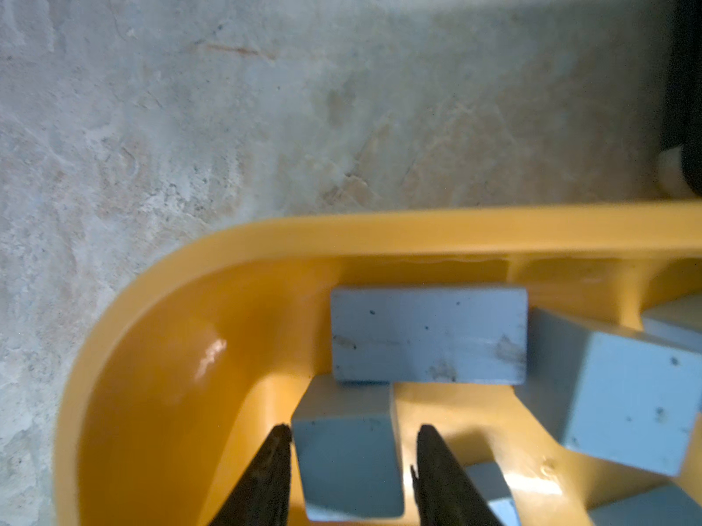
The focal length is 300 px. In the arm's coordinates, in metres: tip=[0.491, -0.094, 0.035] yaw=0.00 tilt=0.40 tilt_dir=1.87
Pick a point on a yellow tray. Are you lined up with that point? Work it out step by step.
Yellow tray: at (206, 347)
Where the gripper would land: (352, 434)
Error right in the image ≈ -0.039 m
Error up in the image ≈ 0.030 m
Image right, in the arm's axes = (cos(yaw), sin(yaw)) = (cos(0.00), sin(0.00)) = (1.000, 0.000)
Image up, in the arm's axes = (-sin(yaw), cos(yaw)) = (0.000, 1.000)
Move = error right × image right + error up × image up = -0.039 × (1.000, 0.000) + 0.030 × (0.000, 1.000) = (-0.039, 0.030) m
Goal = tip + move = (0.491, -0.094) + (-0.039, 0.030) = (0.452, -0.064) m
Length of the move = √((-0.039)² + 0.030²) = 0.049 m
Lined up (within 0.02 m)? 0.049 ≥ 0.02, so no
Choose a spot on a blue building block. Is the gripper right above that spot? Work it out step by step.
Blue building block: at (446, 335)
Where the gripper would land: (352, 434)
Error right in the image ≈ 0.030 m
Error up in the image ≈ 0.030 m
Image right, in the arm's axes = (cos(yaw), sin(yaw)) = (cos(0.00), sin(0.00)) = (1.000, 0.000)
Image up, in the arm's axes = (-sin(yaw), cos(yaw)) = (0.000, 1.000)
Move = error right × image right + error up × image up = 0.030 × (1.000, 0.000) + 0.030 × (0.000, 1.000) = (0.030, 0.030) m
Goal = tip + move = (0.491, -0.094) + (0.030, 0.030) = (0.521, -0.064) m
Length of the move = √(0.030² + 0.030²) = 0.042 m
Lined up (within 0.02 m)? 0.042 ≥ 0.02, so no
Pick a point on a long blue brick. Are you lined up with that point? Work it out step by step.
Long blue brick: at (663, 506)
Where the gripper would land: (352, 434)
Error right in the image ≈ 0.101 m
Error up in the image ≈ -0.024 m
Image right, in the arm's axes = (cos(yaw), sin(yaw)) = (cos(0.00), sin(0.00)) = (1.000, 0.000)
Image up, in the arm's axes = (-sin(yaw), cos(yaw)) = (0.000, 1.000)
Move = error right × image right + error up × image up = 0.101 × (1.000, 0.000) + (-0.024) × (0.000, 1.000) = (0.101, -0.024) m
Goal = tip + move = (0.491, -0.094) + (0.101, -0.024) = (0.592, -0.118) m
Length of the move = √(0.101² + (-0.024)²) = 0.104 m
Lined up (within 0.02 m)? 0.104 ≥ 0.02, so no
